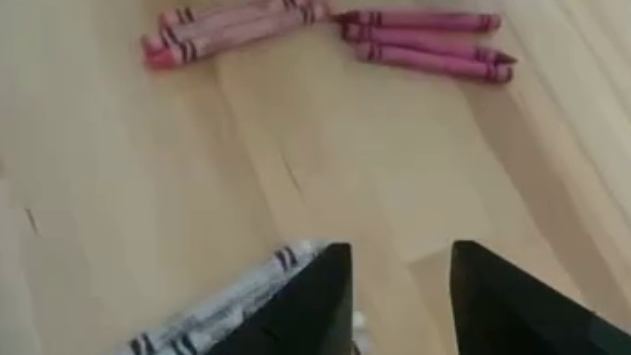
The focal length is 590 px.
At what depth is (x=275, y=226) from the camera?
244 mm

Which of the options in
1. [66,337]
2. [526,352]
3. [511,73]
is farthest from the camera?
[511,73]

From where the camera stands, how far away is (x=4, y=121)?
24.2cm

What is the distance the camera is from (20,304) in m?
0.216

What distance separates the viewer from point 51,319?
0.216 meters

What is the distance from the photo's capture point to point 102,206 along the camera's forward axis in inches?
9.25

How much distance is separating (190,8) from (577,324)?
0.248 metres

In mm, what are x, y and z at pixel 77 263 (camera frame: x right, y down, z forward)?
(-88, 31, 225)

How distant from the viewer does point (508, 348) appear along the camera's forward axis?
77 millimetres

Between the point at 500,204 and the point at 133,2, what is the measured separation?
19.4cm

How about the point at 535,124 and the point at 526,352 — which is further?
the point at 535,124

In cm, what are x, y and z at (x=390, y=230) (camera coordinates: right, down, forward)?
(3.2, 2.3, 25.3)

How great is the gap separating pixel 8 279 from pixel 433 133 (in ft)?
0.606

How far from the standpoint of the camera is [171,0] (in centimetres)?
28.0

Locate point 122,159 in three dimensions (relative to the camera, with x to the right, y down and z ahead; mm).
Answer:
(-78, -8, 244)

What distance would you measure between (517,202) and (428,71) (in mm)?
78

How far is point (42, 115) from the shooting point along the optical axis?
0.246 meters

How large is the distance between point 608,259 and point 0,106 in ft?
0.893

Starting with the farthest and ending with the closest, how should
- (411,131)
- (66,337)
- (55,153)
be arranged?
(411,131)
(55,153)
(66,337)

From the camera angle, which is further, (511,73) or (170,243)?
(511,73)

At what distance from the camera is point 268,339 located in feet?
0.225

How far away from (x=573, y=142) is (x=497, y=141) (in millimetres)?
43
